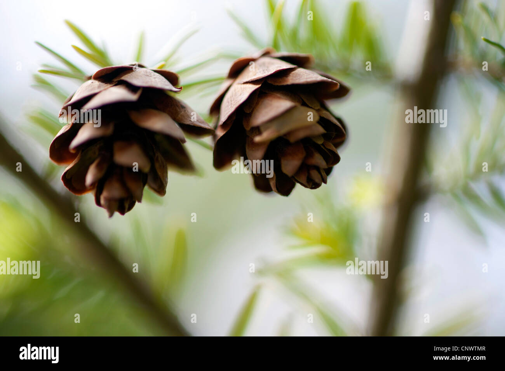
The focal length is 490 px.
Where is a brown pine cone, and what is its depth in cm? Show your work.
Position in the image: (124, 134)
Edge pixels: (73, 192), (178, 77)
Size in pixels = sqrt((178 - 73)**2 + (192 - 77)**2) = 156 px
Actual size ~ 1.7 cm
Depth = focal length * actual size / size in pixels = 490 * 1.7 / 156 = 5.3 cm
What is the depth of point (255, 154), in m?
0.05
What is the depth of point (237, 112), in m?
0.06
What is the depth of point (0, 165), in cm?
6.2
